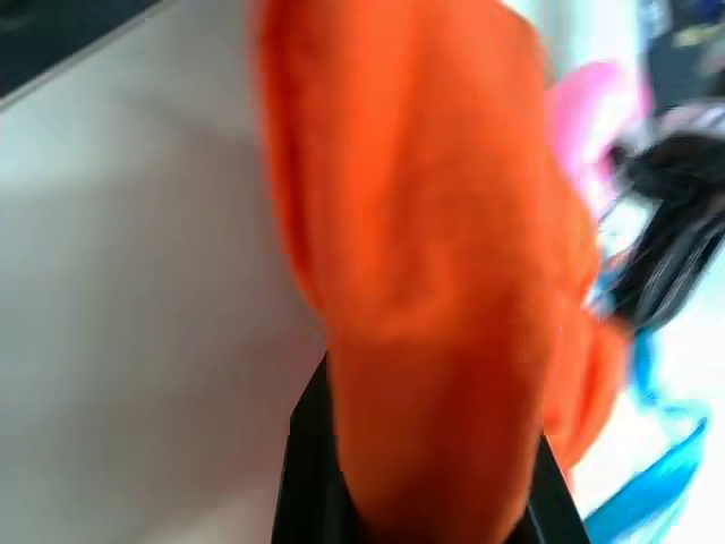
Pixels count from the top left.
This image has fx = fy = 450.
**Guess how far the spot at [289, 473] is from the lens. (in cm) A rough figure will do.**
6 cm

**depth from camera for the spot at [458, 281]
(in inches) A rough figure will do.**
2 in

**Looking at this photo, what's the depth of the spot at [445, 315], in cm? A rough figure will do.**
6 cm

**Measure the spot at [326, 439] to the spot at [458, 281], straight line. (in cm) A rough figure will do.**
3 cm

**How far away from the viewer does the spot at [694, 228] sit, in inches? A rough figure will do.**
7 in

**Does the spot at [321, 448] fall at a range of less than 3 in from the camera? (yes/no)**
yes

